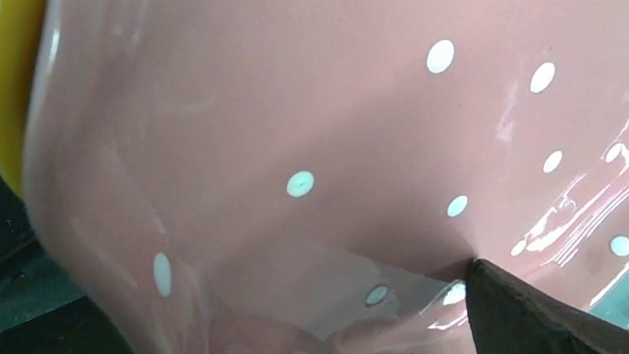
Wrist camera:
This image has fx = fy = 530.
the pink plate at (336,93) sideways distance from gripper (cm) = 0.3 to the right
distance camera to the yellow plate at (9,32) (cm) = 5.2
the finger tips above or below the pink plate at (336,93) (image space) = below
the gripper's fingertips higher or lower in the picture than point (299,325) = higher
